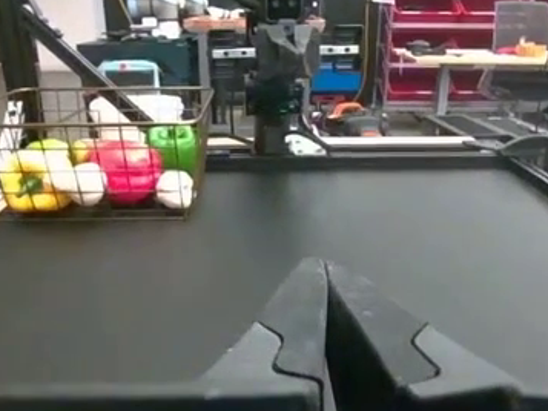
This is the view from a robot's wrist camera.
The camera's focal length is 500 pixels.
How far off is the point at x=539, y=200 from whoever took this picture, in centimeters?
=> It's roughly 64.5 cm from the lens.
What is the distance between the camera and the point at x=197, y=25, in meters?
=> Around 2.859 m.
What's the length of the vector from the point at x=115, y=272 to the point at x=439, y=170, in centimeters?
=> About 50.6 cm.
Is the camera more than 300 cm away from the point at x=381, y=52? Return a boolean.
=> true
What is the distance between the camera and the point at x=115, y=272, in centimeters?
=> Maybe 47.8 cm.
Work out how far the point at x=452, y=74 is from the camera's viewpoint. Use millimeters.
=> Approximately 3853 mm.
